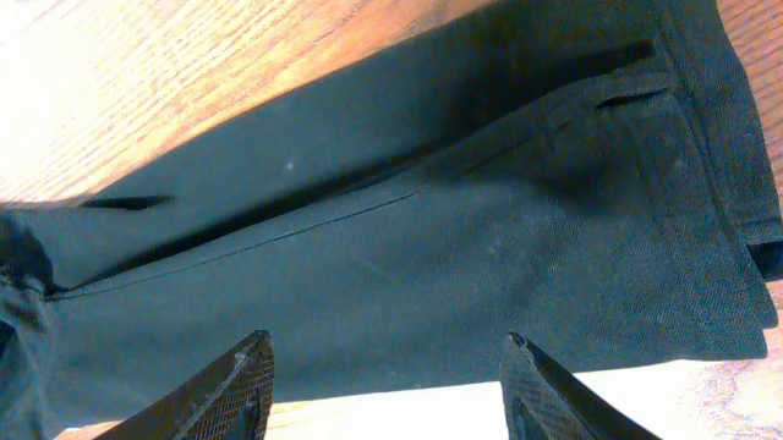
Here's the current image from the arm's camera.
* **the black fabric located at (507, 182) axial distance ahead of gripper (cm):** 10.8
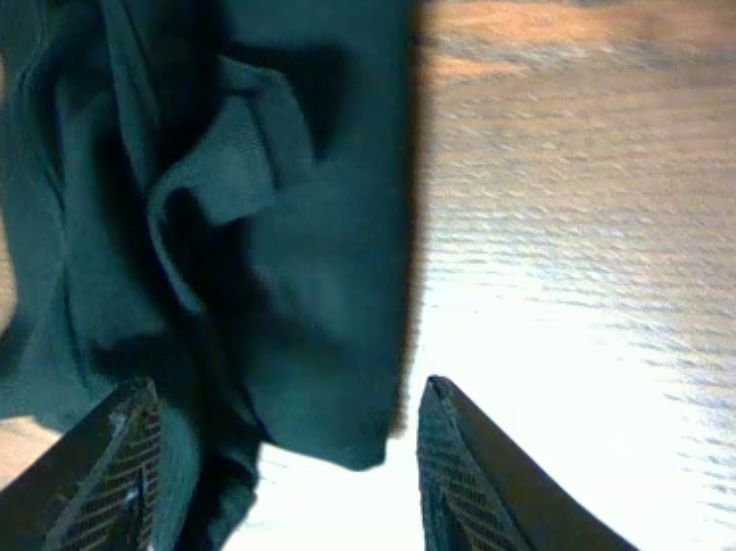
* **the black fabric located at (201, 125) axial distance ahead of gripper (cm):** 13.9
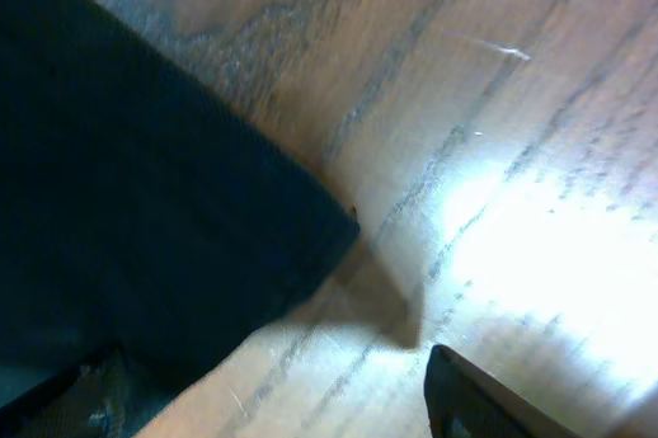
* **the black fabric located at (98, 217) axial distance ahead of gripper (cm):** 0.6
